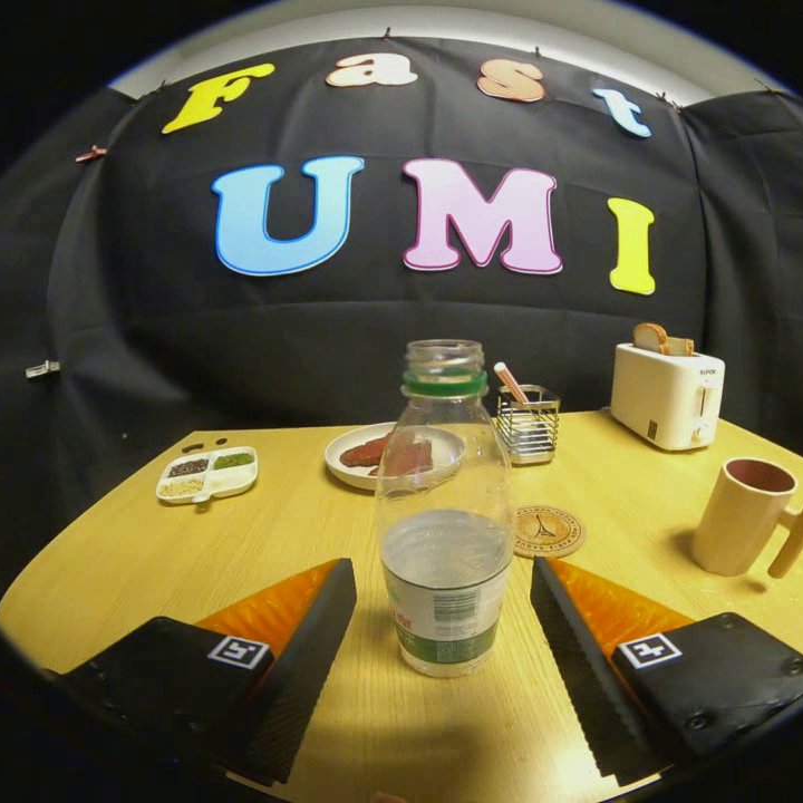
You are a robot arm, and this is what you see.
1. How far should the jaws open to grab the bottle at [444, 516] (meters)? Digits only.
0.054
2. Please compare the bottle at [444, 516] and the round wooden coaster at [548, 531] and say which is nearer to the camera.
bottle
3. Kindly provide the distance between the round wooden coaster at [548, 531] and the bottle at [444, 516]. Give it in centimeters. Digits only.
23.0
